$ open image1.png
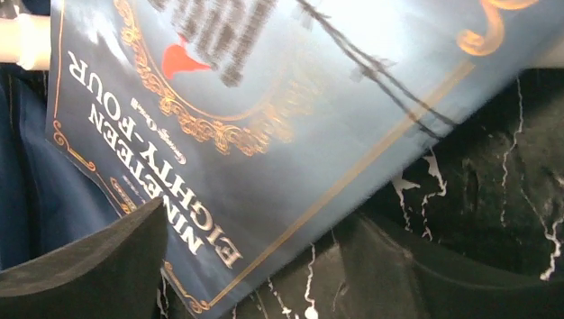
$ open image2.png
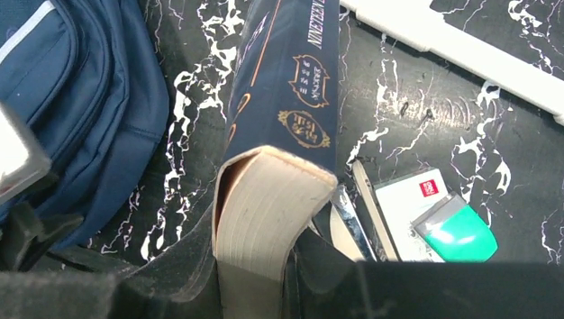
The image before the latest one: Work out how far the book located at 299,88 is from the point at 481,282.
6.2cm
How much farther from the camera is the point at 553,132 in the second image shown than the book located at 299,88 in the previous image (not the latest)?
23.8cm
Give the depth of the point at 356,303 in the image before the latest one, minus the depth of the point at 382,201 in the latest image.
-21.6cm
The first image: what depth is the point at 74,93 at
17.7cm
